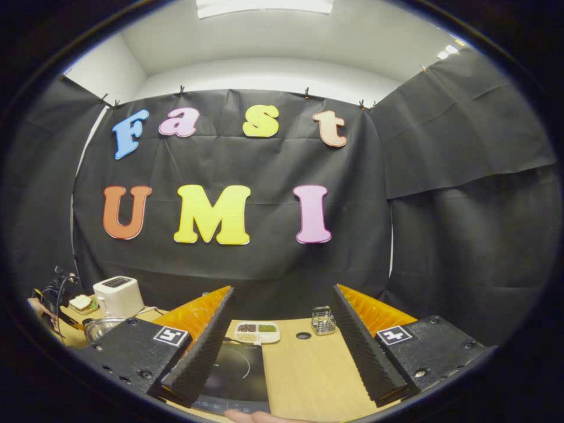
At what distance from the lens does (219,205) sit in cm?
84.2

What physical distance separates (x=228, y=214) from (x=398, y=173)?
0.88m

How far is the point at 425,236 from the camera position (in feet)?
2.14

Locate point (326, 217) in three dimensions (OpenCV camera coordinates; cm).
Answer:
(21.4, 3.0, 88.2)

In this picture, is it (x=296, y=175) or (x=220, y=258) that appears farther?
(x=296, y=175)

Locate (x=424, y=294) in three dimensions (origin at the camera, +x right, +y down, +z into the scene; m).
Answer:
(0.631, 0.408, 0.578)

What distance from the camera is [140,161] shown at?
757 mm

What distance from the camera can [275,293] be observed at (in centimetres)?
80.1

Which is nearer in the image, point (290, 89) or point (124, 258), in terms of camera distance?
point (124, 258)

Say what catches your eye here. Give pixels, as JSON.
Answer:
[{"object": "table", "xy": [308, 376]}]

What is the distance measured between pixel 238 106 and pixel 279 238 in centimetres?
88.7

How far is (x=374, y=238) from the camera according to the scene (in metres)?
0.88

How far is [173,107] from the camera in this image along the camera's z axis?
2.712ft

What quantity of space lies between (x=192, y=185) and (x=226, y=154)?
240 millimetres

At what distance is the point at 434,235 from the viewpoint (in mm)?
600

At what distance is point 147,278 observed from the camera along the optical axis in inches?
27.76

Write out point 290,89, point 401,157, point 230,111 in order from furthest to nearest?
1. point 290,89
2. point 230,111
3. point 401,157

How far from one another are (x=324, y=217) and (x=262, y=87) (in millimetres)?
1042
